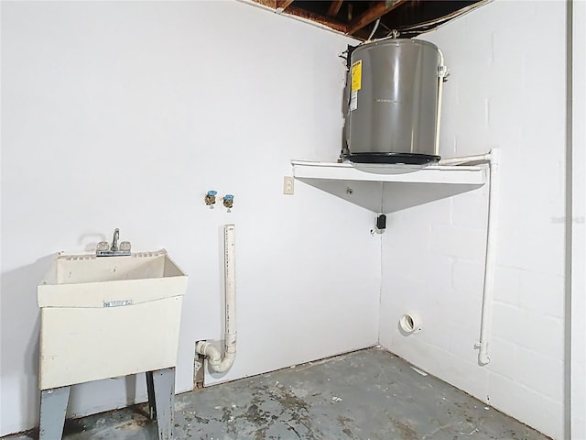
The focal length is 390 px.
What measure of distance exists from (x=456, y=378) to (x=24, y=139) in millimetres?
2472

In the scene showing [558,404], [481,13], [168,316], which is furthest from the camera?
[481,13]

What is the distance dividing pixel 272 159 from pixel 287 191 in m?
0.21

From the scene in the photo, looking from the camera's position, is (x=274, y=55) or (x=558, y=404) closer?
(x=558, y=404)

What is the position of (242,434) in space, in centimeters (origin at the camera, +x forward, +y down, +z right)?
(175, 95, -23)

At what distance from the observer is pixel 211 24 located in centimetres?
205

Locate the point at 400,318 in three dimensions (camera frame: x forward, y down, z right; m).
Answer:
(2.59, 0.65, 0.71)

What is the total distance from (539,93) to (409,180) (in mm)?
692

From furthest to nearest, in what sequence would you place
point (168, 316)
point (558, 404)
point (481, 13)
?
point (481, 13) → point (558, 404) → point (168, 316)

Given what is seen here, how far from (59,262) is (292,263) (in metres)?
1.21

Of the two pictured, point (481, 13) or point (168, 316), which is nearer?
point (168, 316)

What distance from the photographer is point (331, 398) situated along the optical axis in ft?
6.79

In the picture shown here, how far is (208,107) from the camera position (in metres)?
2.06

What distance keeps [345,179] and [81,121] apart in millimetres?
1309

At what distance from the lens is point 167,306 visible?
1468 millimetres

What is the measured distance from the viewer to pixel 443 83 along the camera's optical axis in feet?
7.58

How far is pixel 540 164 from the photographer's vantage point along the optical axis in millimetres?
1808

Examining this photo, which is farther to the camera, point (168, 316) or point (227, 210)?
point (227, 210)

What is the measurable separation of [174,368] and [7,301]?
80cm

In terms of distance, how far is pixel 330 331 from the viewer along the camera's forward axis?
101 inches

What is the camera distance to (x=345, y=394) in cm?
211

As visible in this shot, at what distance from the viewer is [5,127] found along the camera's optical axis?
163 cm

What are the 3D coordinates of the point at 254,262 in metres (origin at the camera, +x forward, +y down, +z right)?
(2.24, 0.24, -0.22)
